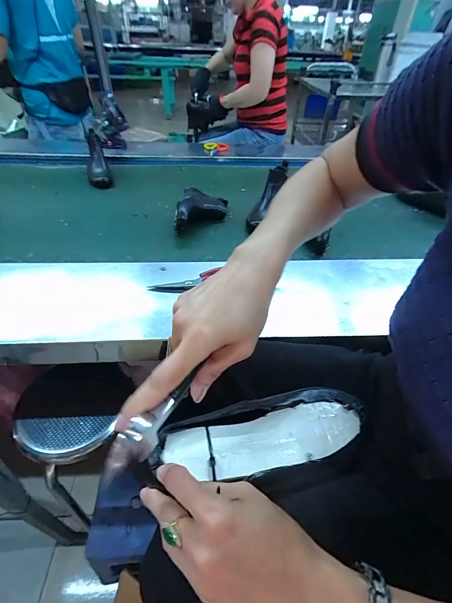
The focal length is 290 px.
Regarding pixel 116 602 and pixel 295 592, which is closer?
pixel 295 592

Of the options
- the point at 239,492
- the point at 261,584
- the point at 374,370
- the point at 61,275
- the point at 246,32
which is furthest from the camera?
the point at 246,32

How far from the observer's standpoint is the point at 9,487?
0.601 meters

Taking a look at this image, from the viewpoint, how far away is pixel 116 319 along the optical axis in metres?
0.567

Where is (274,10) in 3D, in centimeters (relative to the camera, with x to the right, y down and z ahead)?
(18.4, -111.1, 112.3)

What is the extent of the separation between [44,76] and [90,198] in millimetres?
960

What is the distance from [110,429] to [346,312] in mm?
623

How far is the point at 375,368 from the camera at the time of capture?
455mm

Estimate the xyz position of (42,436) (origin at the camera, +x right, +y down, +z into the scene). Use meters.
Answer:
(-0.414, 0.303, 0.663)

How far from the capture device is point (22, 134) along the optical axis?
58.05 inches

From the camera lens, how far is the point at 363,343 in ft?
1.665

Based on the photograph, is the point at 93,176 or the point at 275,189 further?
the point at 93,176

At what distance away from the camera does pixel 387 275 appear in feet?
2.219

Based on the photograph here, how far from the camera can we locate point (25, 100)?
4.776ft

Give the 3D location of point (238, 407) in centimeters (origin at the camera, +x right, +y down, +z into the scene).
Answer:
(1.2, 10.6, 29.2)

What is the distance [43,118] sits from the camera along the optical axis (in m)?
1.469

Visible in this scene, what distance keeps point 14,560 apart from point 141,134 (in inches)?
79.59

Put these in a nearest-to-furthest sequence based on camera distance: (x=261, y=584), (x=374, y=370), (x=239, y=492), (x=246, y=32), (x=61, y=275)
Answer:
(x=261, y=584), (x=239, y=492), (x=374, y=370), (x=61, y=275), (x=246, y=32)

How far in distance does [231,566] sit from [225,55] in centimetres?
192.0

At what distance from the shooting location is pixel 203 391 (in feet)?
0.808

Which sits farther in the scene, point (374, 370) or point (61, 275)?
point (61, 275)

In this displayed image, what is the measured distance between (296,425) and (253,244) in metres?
0.178

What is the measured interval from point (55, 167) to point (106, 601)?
4.808ft
